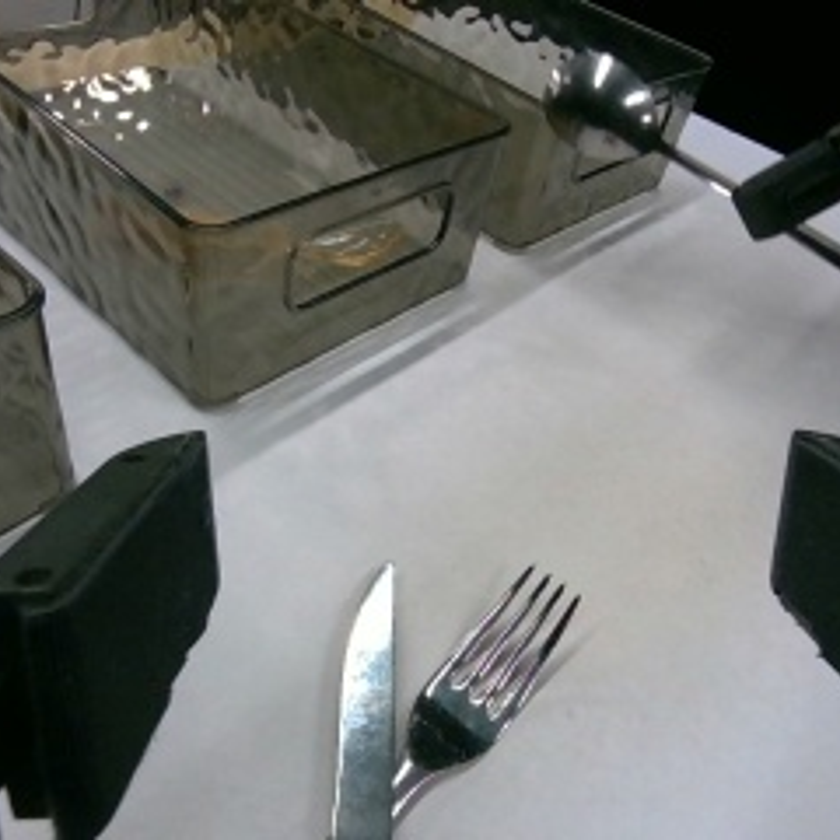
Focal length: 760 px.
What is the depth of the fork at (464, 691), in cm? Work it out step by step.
Actual size ≈ 2.3 cm
Edge pixels: (439, 673), (506, 723)
Size in pixels = √((506 − 439)² + (723 − 673)²) = 84 px
Depth = focal length × actual size / size in pixels = 760 × 2.3 / 84 = 20.8 cm
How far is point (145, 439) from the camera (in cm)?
25.9
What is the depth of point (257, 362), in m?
0.272
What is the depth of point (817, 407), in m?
0.339
